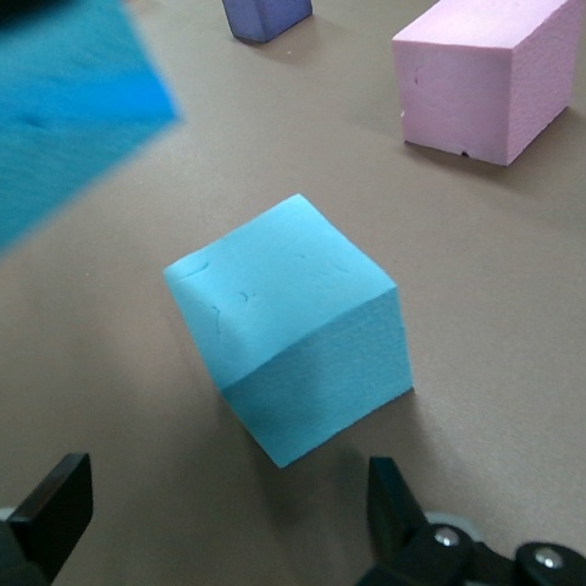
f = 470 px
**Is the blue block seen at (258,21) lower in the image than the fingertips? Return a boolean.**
False.

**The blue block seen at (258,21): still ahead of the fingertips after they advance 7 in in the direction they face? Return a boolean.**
True

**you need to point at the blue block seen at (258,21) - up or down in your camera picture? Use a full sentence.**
Aiming the end effector at the blue block seen at (258,21) requires, in the camera image, a move up.

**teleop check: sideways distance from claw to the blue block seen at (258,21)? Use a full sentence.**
Measured sideways from the fingers, the position of the blue block seen at (258,21) is 0.3 in right.

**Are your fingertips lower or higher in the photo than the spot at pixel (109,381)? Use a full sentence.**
In the photo, the fingertips appear lower than the spot at pixel (109,381).

